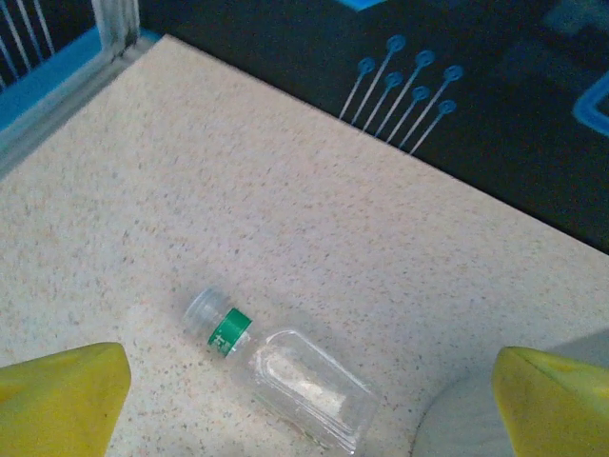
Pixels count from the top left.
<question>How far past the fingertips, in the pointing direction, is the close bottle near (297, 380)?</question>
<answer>4.9in</answer>
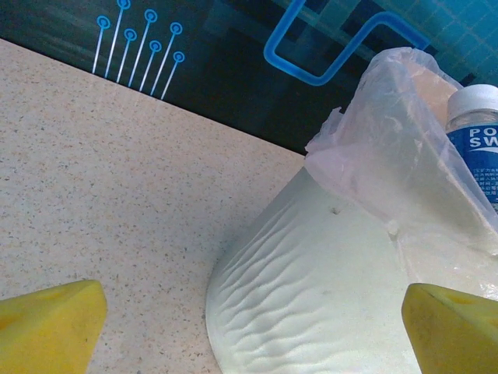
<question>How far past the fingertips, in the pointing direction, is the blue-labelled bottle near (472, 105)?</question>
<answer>5.1in</answer>
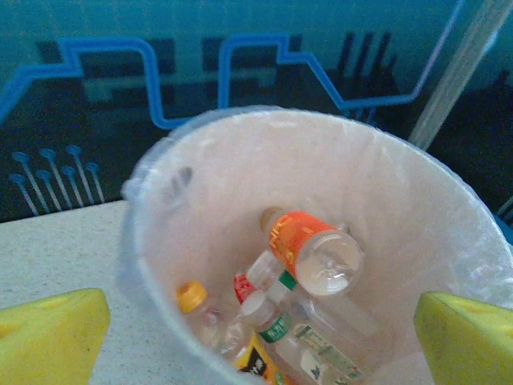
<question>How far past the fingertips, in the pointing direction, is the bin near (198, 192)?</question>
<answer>7.9in</answer>
